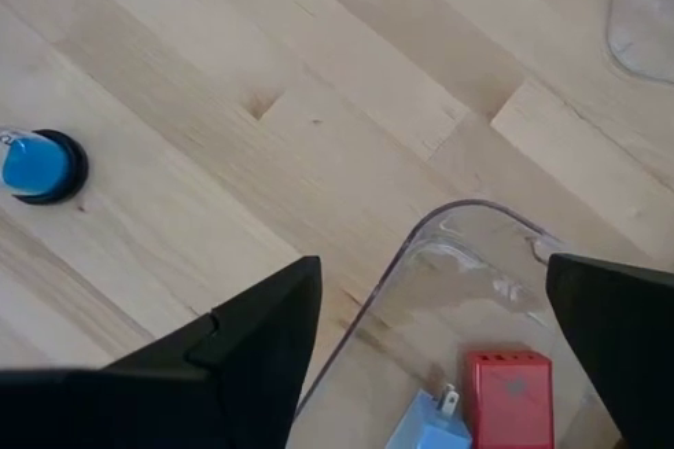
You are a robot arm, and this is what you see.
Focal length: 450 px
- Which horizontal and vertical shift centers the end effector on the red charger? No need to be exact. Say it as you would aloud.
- Right: fifty-one millimetres; down: one hundred twenty-seven millimetres.
